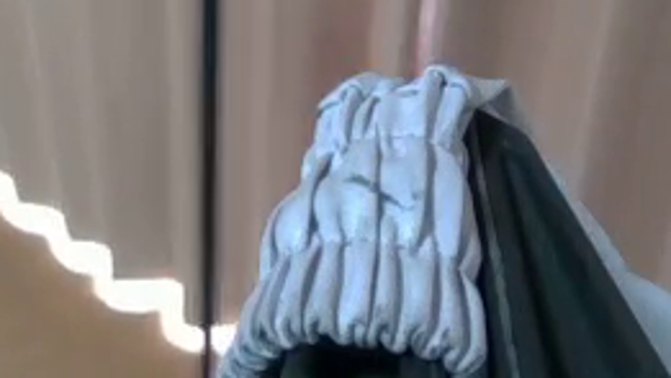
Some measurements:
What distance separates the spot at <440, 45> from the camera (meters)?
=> 0.849
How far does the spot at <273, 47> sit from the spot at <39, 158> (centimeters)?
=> 61.3
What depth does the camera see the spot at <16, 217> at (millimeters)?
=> 1585
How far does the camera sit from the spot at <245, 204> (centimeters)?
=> 114.5
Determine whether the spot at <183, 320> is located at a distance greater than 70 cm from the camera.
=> Yes.
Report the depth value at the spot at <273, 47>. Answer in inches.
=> 39.9
